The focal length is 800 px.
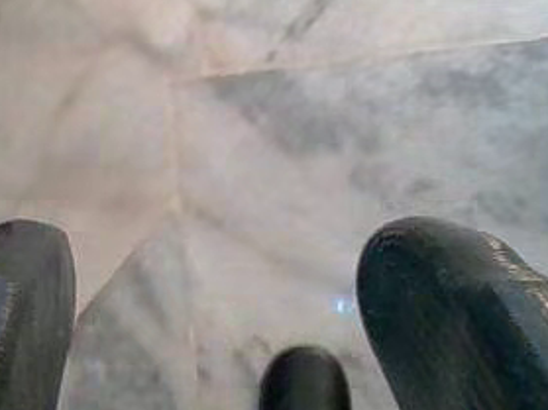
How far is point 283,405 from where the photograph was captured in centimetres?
62.2

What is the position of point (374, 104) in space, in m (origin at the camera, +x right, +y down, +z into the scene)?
(0.080, -0.081, 0.665)

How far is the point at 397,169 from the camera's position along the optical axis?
2.168 feet

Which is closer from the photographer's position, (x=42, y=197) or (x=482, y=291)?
(x=482, y=291)

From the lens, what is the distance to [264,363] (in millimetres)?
650

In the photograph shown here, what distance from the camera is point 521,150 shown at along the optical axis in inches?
26.08

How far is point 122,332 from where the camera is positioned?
653 mm

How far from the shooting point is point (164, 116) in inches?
26.18

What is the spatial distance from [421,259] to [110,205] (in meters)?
0.591

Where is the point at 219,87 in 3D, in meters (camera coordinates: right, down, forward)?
(-0.046, -0.098, 0.667)

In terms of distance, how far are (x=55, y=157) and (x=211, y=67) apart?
0.497 ft

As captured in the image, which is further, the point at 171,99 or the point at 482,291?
the point at 171,99

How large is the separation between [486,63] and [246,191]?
21.7 centimetres

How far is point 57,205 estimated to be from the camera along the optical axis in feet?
2.167

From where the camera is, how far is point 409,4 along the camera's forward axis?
671 mm

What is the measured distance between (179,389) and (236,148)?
203 millimetres

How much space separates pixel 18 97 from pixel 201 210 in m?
0.186

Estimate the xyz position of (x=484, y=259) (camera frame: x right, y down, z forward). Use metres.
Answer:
(0.021, 0.005, 0.083)

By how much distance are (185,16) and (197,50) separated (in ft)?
0.101

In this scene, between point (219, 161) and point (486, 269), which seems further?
point (219, 161)

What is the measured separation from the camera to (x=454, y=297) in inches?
3.13
